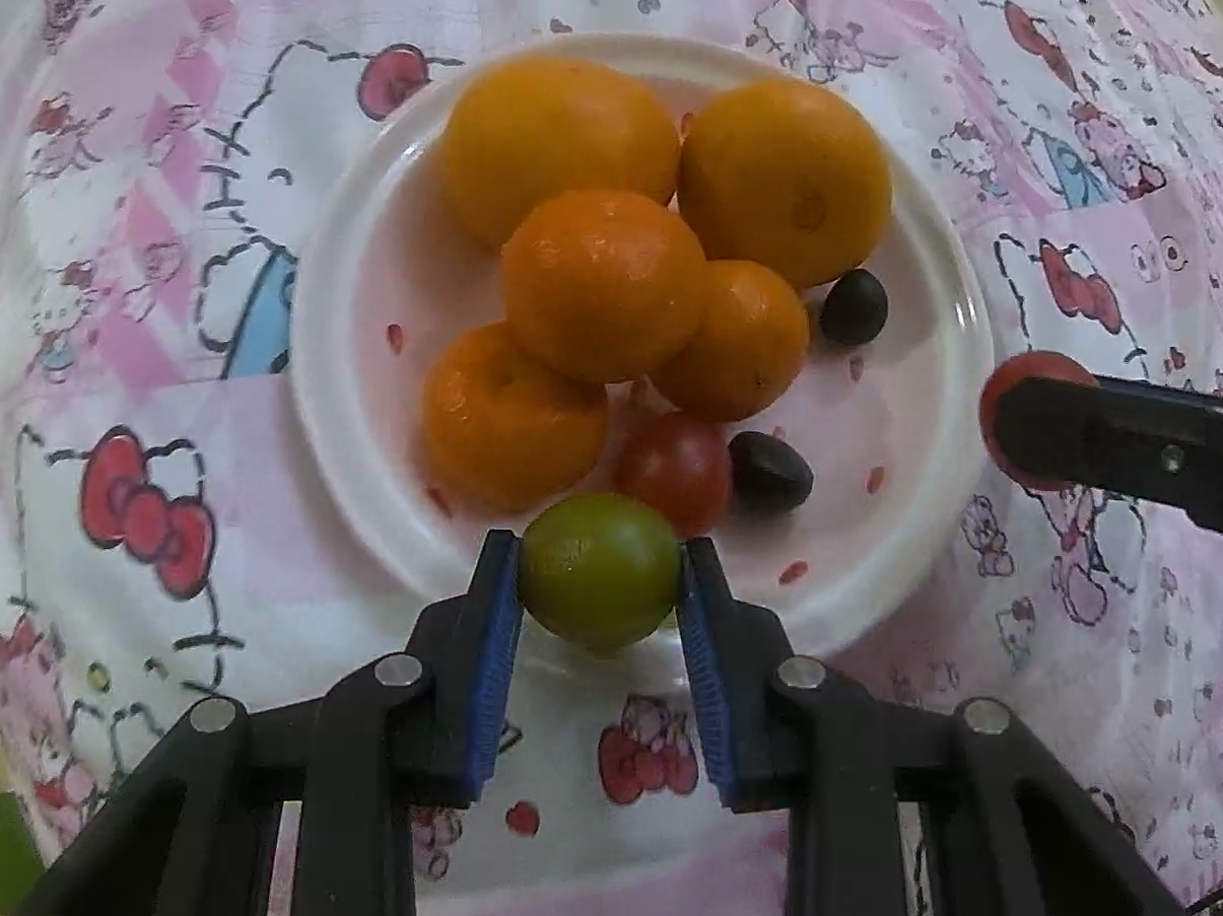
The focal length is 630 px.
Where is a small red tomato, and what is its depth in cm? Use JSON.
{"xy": [674, 470], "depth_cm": 14.7}
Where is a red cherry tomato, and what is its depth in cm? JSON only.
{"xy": [1051, 364], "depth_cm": 10.6}
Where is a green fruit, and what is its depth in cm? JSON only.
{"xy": [595, 557], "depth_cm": 11.0}
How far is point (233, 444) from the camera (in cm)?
14.0
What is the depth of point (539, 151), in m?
0.141
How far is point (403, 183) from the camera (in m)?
0.166
